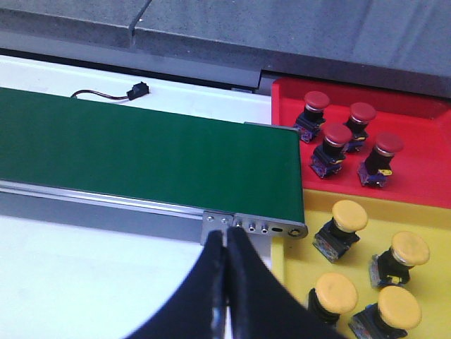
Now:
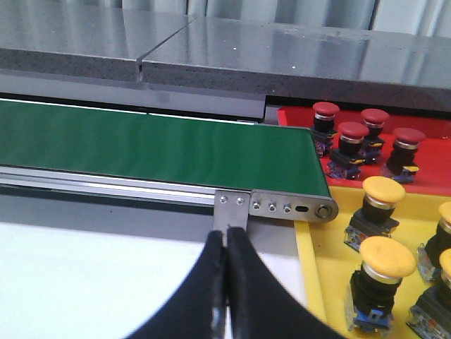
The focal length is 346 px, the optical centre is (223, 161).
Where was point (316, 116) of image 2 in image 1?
[306, 106]
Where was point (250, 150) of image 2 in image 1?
[237, 160]
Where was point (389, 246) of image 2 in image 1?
[339, 284]
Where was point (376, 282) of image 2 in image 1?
[325, 310]
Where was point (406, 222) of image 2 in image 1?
[371, 223]
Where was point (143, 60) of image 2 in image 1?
[136, 27]
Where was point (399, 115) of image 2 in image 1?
[391, 95]
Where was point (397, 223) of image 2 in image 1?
[358, 238]
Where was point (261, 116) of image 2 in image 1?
[255, 85]
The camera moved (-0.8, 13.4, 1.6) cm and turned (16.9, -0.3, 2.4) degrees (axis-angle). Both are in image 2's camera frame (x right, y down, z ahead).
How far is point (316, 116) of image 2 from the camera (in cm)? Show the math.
Match in image 1: (306, 106)
Lens distortion: small
Corrected for the turn = (306, 106) rotated by (-16.9, 0.3, -2.4) degrees = (307, 205)
Parallax in y = 205 − 116 = 89 px
Pixels from centre = 205 − 161 = 44 px
Depth = (focal length × move down − pixels from centre × move ahead) ÷ parallax = (346 × 13.4 − 44 × 1.6) ÷ 89 = (4636.4 − 70.4) ÷ 89 = 4566 ÷ 89 = 51.3 cm
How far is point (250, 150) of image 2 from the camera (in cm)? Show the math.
Match in image 1: (237, 160)
Lens distortion: small
Corrected for the turn = (237, 160) rotated by (-16.9, 0.3, -2.4) degrees = (242, 264)
Parallax in y = 264 − 150 = 114 px
Pixels from centre = 264 − 161 = 103 px
Depth = (focal length × move down − pixels from centre × move ahead) ÷ parallax = (346 × 13.4 − 103 × 1.6) ÷ 114 = (4636.4 − 164.8) ÷ 114 = 4471.6 ÷ 114 = 39.2 cm
